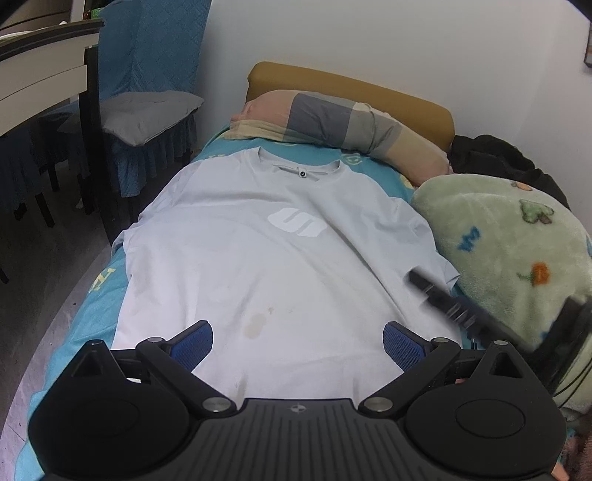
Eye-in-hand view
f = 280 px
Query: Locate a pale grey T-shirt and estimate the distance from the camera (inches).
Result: (281, 266), 14.2 in
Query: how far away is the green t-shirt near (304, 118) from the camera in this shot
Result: not found
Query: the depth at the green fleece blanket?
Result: about 14.5 in
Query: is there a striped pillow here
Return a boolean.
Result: true
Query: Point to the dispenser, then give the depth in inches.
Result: no dispenser visible
